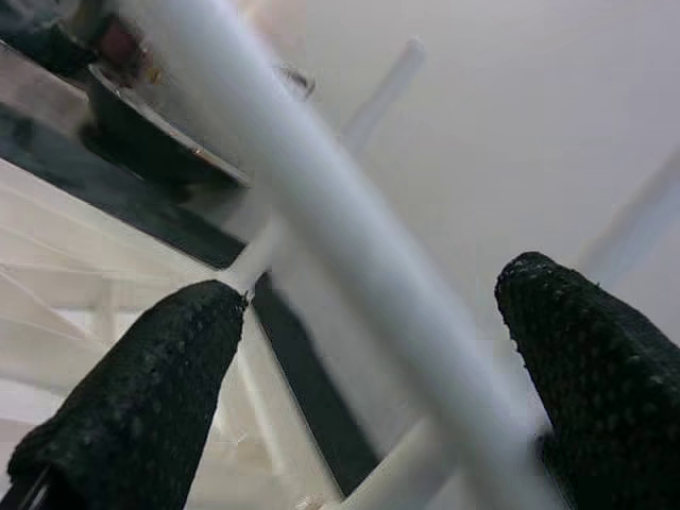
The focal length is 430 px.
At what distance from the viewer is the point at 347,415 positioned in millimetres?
490

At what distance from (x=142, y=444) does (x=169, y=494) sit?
0.039 ft

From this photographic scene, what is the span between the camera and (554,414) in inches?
3.11

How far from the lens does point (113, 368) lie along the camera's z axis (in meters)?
0.063

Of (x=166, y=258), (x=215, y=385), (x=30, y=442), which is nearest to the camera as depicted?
(x=30, y=442)

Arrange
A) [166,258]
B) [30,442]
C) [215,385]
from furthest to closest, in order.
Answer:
1. [166,258]
2. [215,385]
3. [30,442]

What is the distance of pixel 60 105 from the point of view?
38.56 inches

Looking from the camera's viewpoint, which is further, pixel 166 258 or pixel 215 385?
pixel 166 258

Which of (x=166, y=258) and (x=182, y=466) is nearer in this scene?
(x=182, y=466)

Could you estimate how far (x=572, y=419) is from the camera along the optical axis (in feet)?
0.240

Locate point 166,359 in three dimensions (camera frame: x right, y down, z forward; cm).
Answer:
(-2.7, 1.6, 6.6)

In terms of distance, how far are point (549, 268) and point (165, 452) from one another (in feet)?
0.255

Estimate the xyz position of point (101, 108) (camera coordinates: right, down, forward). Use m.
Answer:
(-0.492, -0.299, 0.881)

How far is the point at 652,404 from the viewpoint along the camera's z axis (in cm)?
5.8

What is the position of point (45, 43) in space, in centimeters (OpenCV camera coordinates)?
(-64.3, -46.0, 93.5)

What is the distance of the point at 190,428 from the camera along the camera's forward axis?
7.3 cm

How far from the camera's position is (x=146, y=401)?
61 millimetres

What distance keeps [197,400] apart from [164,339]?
0.013 m

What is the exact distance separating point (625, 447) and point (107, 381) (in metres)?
0.074

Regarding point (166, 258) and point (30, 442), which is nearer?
point (30, 442)

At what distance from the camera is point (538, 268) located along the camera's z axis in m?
0.090

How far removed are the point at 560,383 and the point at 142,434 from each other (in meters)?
0.069

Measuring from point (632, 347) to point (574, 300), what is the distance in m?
0.014
